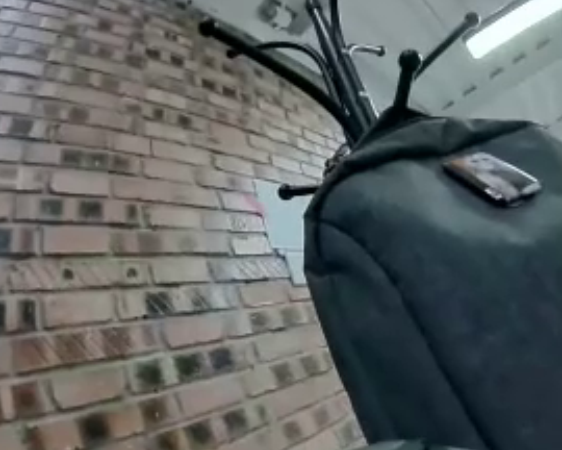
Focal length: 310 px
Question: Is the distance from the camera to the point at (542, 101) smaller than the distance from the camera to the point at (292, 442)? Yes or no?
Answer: no

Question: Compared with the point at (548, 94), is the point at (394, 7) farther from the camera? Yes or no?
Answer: no

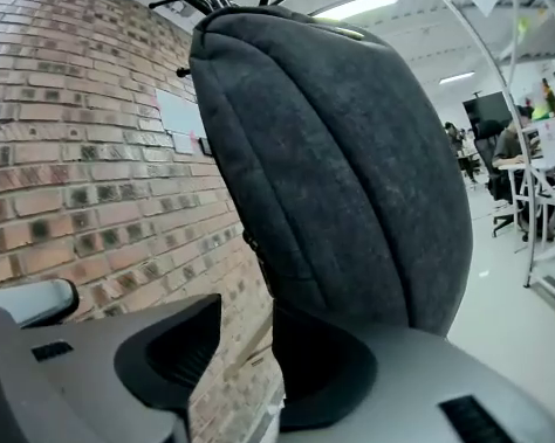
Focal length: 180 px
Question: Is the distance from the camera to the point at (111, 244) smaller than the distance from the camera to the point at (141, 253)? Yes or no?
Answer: yes

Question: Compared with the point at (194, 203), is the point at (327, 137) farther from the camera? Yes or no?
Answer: no

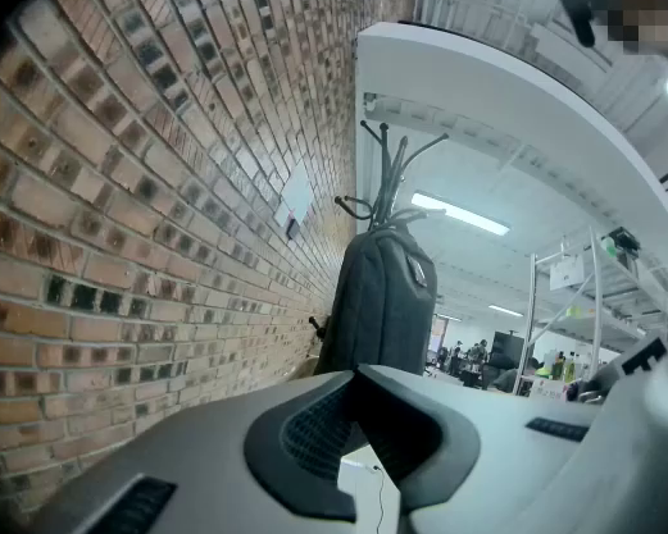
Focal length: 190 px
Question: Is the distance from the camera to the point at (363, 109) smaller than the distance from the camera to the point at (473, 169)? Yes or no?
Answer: yes

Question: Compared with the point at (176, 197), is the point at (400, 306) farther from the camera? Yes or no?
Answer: no

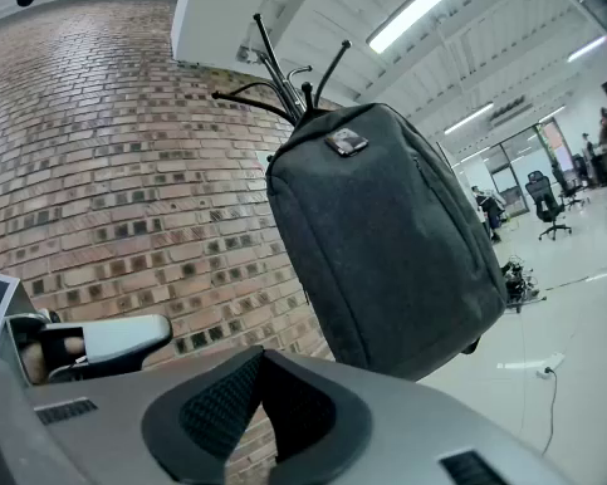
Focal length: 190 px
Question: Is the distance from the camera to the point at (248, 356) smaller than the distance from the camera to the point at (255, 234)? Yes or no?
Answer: yes

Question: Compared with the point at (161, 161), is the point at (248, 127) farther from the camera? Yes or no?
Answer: yes

